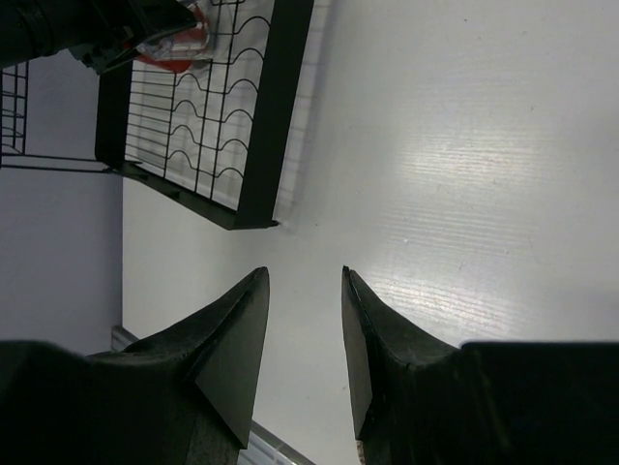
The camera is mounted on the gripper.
What's the lateral misalignment of the dish rack at (200, 136) relative to the jaws?
15.7 centimetres left

